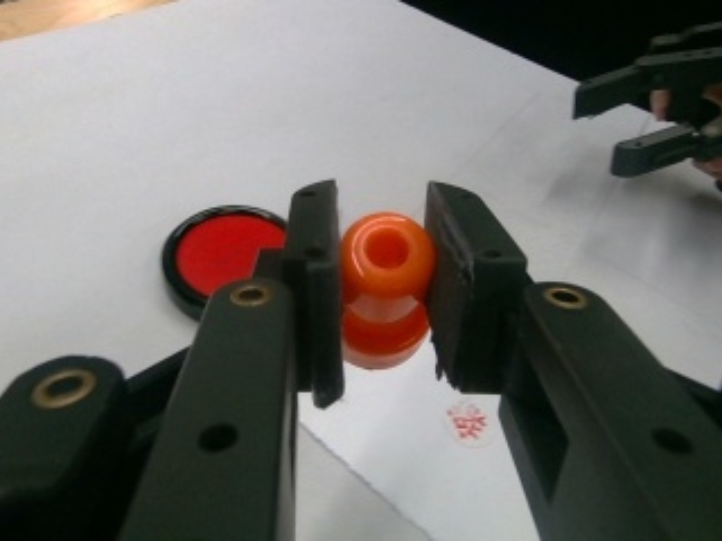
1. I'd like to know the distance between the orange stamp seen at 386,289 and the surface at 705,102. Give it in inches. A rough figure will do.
14in or so.
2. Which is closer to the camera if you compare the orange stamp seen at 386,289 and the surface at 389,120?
The orange stamp seen at 386,289 sits closer.
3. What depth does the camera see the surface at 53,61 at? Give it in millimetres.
I'd say 317mm.
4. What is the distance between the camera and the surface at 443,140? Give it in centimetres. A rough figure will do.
About 35cm from the camera.
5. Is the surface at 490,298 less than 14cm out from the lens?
yes
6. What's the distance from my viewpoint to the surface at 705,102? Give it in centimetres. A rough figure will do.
The camera is 33cm from the surface at 705,102.
